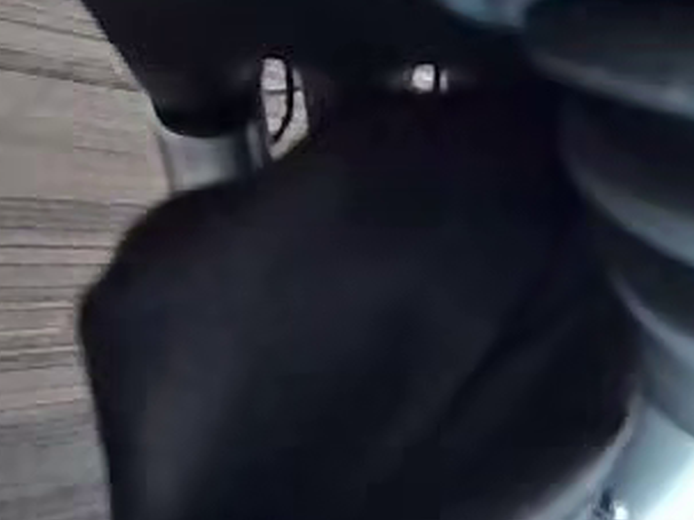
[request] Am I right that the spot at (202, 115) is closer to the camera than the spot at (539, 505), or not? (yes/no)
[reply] no
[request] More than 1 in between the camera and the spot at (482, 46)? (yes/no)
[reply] yes
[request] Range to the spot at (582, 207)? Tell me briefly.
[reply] About 2.9 in.
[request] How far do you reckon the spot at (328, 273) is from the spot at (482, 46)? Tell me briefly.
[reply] Looks like 1.2 in.
